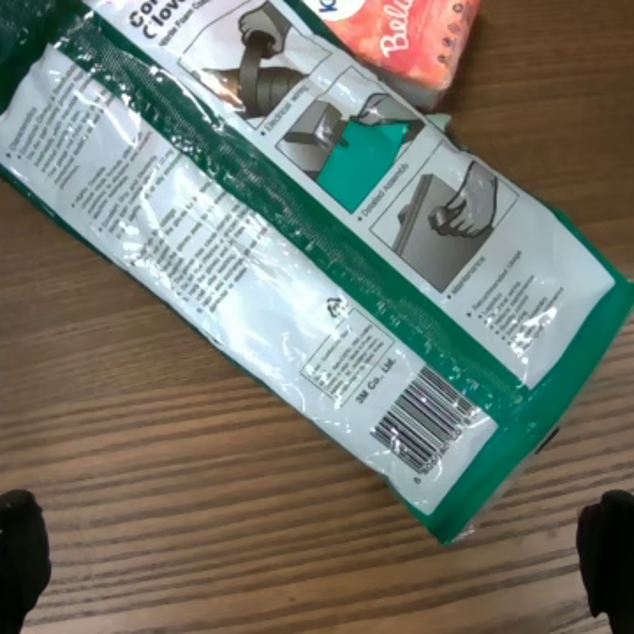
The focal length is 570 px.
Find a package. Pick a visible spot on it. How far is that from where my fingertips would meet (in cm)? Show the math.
Where the fingertips would meet: pixel (316, 521), depth ≈ 9.5 cm
Package: pixel (416, 302), depth ≈ 22.5 cm
Ahead = object depth - fingertip depth = 22.5 - 9.5 = 13.0 cm
Right of the fingertips ≈ 3.8 cm
Down from the fingertips ≈ -4.0 cm
Total distance = √(ahead² + right² + down²) = √(13.0² + 3.8² + (-4.0)²) = 14.1 cm
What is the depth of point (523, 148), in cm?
28.0
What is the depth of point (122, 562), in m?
0.244
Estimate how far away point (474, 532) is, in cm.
26.6
